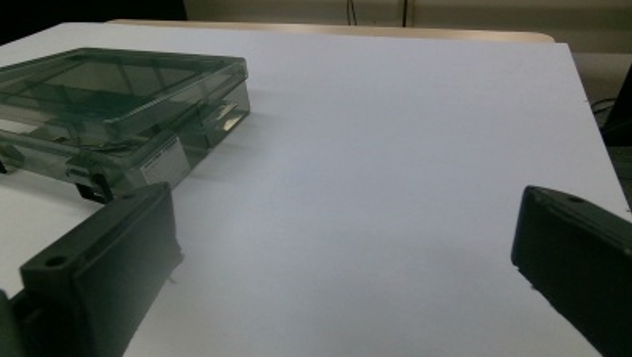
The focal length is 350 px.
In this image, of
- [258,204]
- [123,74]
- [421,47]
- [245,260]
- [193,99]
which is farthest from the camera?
[421,47]

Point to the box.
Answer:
(110,109)

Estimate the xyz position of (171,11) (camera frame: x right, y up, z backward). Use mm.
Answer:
(-553, 635, -1295)

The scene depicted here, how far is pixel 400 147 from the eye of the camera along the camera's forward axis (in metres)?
0.243

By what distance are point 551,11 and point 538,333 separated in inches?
61.42

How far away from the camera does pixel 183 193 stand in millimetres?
226

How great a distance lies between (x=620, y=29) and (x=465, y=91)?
1.453 meters

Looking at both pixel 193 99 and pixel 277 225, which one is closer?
pixel 277 225

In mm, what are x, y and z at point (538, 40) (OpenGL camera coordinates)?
(273, 169, -423)

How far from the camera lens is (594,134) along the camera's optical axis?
9.23 inches

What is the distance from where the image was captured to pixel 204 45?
45.2cm

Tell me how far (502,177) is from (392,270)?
9.8 cm

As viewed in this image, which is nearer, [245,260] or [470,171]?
[245,260]

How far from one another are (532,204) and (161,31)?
22.58 inches

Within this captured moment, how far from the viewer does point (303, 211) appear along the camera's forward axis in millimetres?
204

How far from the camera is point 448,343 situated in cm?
14.0

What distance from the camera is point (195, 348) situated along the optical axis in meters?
0.147

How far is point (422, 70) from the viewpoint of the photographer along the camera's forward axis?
335 millimetres
